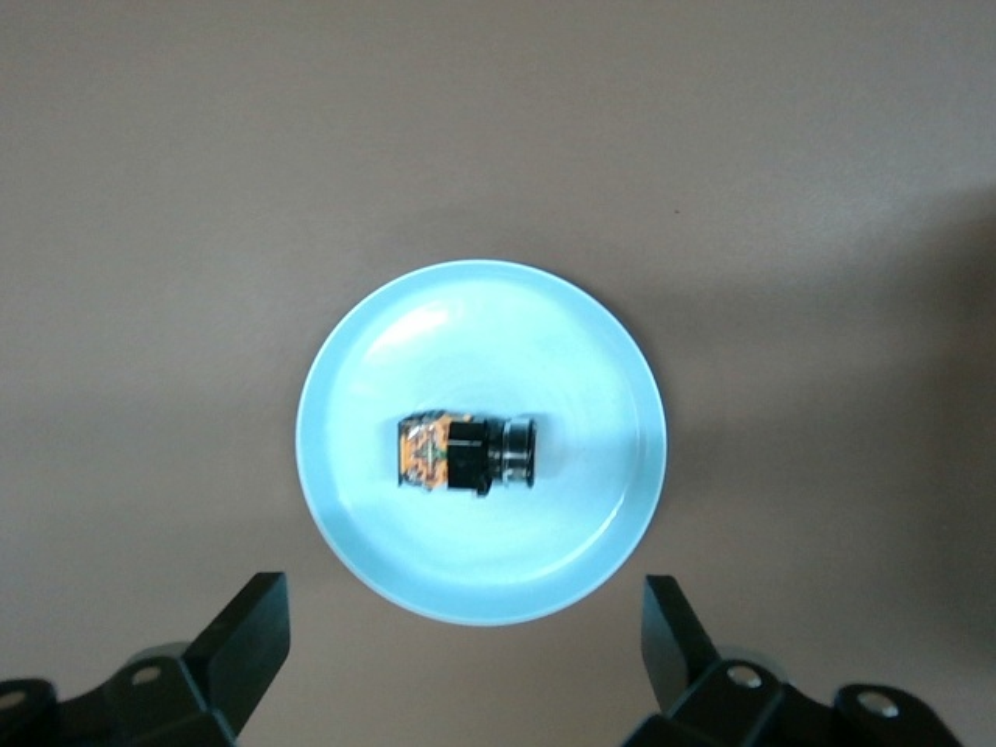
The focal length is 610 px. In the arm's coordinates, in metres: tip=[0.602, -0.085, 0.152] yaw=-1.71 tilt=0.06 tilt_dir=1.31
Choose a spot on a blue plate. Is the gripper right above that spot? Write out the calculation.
Blue plate: at (478, 335)
Spot straight below the gripper: (497, 485)
Offset right in the picture ~ -0.009 m
Offset up in the picture ~ 0.073 m
Picture right, in the arm's axes = (cos(yaw), sin(yaw)) = (cos(-1.71), sin(-1.71)) = (-0.139, -0.990)
Picture up, in the arm's axes = (-sin(yaw), cos(yaw)) = (0.990, -0.139)
Move = offset right * picture right + offset up * picture up = -0.009 * (-0.139, -0.990) + 0.073 * (0.990, -0.139) = (0.074, -0.001) m
Goal = tip + move = (0.602, -0.085) + (0.074, -0.001) = (0.676, -0.086) m
Distance to move = sqrt(0.074**2 + (-0.001)**2) = 0.074 m
Lined up (within 0.02 m)? 0.074 >= 0.02, so no
